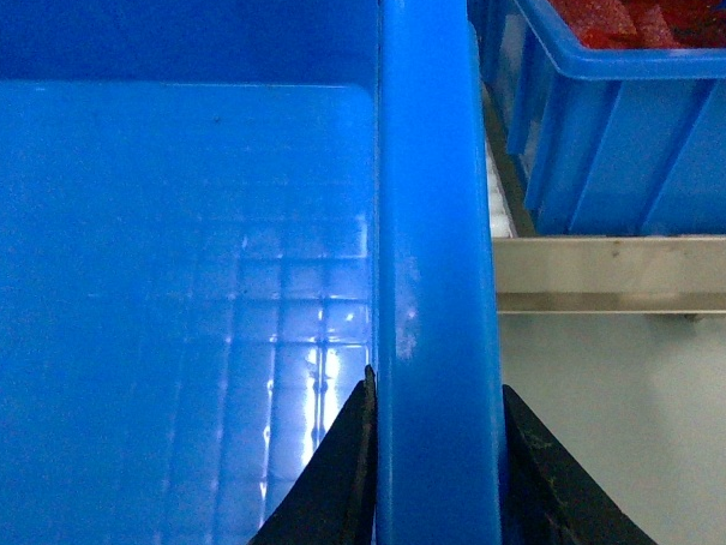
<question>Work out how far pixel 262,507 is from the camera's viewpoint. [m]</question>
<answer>Approximately 0.200 metres</answer>
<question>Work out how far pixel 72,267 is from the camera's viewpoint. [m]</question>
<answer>Approximately 0.249 metres</answer>
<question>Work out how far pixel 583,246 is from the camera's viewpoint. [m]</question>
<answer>Approximately 0.414 metres</answer>
